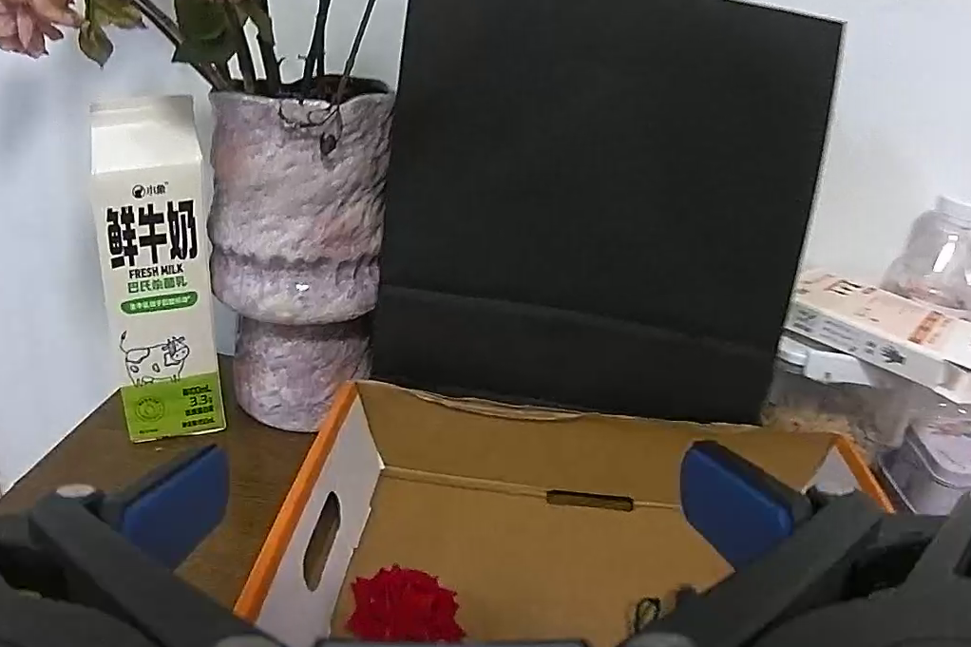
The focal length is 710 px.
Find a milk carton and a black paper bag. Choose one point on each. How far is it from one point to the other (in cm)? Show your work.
Milk carton: at (154, 267), depth ≈ 42.4 cm
Black paper bag: at (603, 200), depth ≈ 40.2 cm
Gap across the image ≈ 28.0 cm
Depth gap = 42.4 - 40.2 = 2.2 cm
Straight-line distance = √(gap across the image² + depth gap²) = √(28.0² + 2.2²) = 28.1 cm
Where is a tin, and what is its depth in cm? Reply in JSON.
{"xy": [955, 466], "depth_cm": 39.3}
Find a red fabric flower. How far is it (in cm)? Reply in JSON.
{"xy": [406, 604], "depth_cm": 32.2}
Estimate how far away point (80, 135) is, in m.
0.581
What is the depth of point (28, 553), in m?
0.078
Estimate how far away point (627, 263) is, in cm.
41.1
